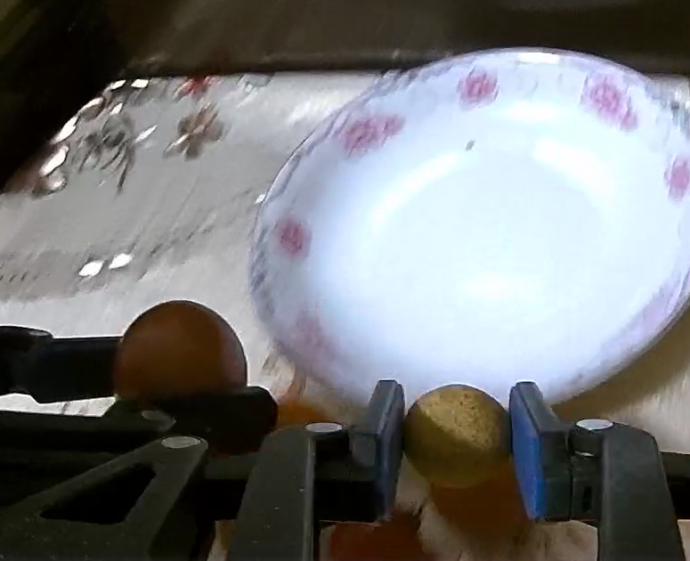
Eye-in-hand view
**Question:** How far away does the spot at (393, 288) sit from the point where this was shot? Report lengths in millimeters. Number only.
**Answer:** 262

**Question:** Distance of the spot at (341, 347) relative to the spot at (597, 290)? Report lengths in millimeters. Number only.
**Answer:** 96

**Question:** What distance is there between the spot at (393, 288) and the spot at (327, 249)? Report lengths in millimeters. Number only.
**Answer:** 36

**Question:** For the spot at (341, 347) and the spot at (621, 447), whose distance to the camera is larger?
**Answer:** spot at (341, 347)

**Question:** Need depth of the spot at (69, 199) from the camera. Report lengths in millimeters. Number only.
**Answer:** 388

